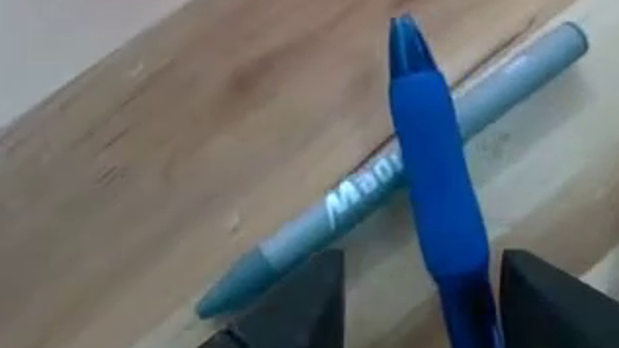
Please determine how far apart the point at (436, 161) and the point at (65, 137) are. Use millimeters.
66 mm or so.

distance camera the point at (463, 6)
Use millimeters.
124 mm or so.

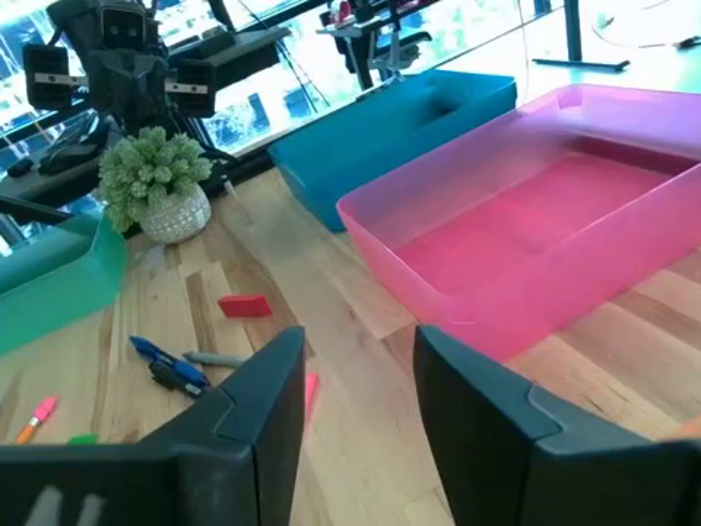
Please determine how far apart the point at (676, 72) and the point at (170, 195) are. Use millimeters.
2935 mm or so.

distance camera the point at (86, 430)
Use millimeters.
357 mm or so.

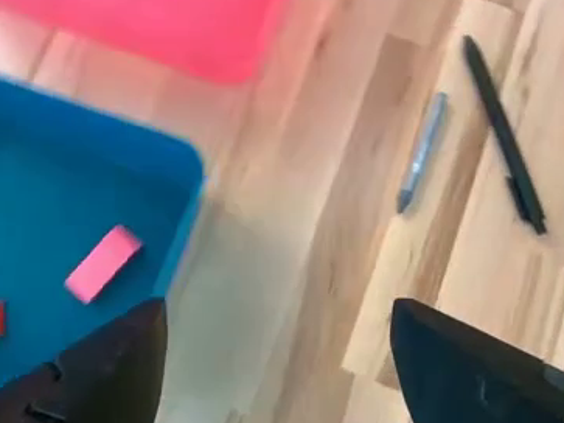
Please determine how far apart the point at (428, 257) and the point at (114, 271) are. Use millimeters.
203 mm or so.

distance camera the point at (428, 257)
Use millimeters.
336 mm or so.

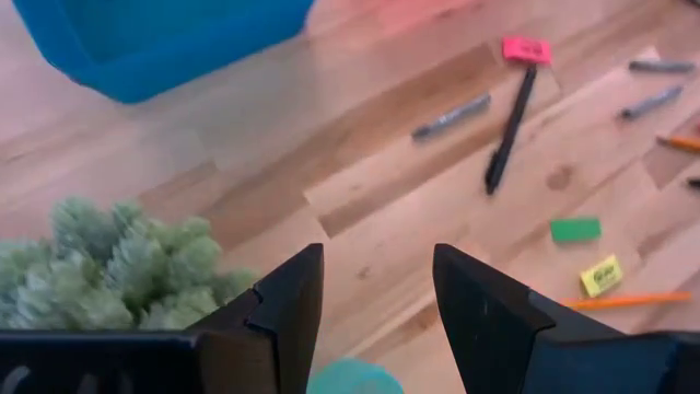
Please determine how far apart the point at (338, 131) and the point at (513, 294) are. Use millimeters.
244 mm or so.

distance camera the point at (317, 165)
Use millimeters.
292 mm or so.

